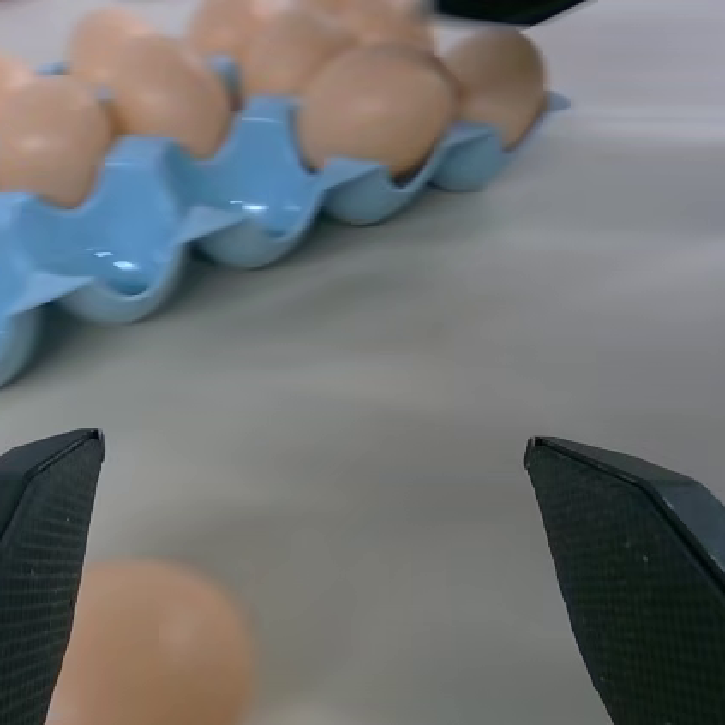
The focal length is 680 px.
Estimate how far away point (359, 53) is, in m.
0.217
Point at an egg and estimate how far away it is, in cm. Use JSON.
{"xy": [381, 101], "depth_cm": 21.3}
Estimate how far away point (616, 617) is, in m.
0.078
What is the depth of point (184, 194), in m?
0.215
